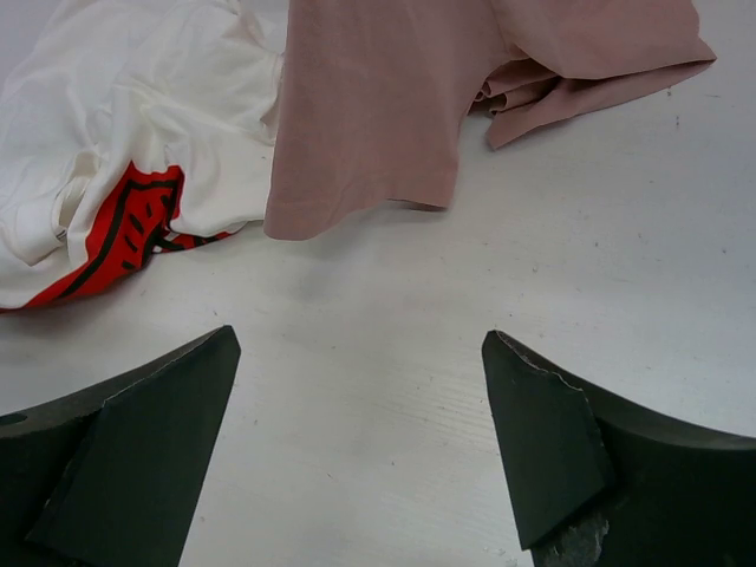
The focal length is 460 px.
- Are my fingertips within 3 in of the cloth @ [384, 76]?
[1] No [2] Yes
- [1] No
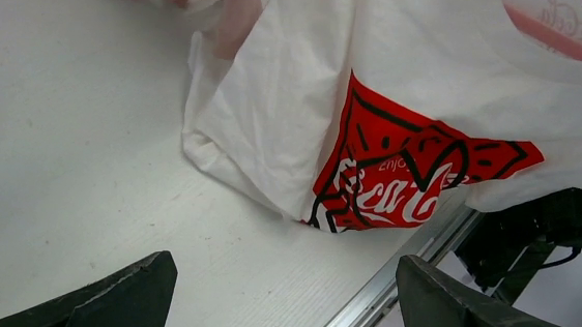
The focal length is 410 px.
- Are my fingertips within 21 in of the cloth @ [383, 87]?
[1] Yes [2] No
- [1] Yes
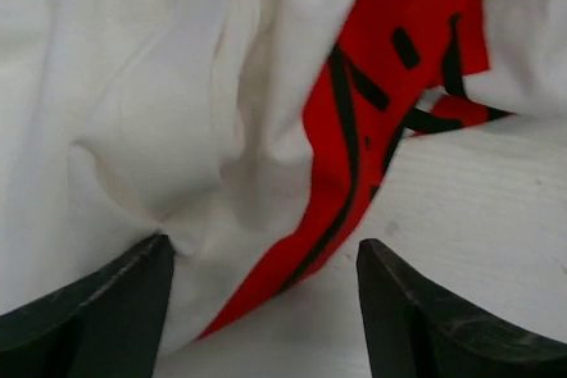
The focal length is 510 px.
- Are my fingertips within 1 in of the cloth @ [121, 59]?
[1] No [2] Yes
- [1] No
